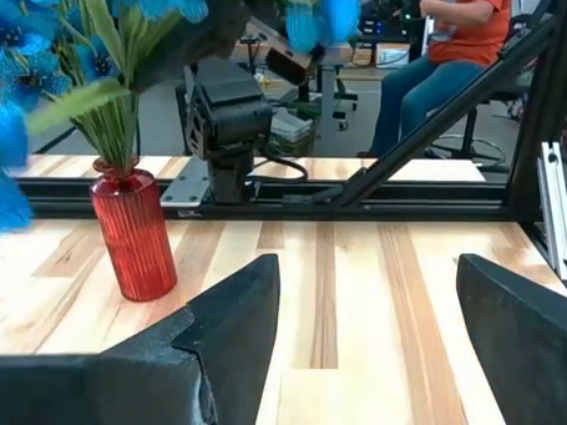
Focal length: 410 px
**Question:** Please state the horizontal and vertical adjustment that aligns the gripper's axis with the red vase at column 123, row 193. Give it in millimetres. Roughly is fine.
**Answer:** left: 181 mm, down: 48 mm

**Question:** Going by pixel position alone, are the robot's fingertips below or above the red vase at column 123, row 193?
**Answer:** below

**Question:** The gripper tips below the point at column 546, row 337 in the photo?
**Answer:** no

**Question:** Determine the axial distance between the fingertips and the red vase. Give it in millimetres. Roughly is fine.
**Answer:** 214 mm

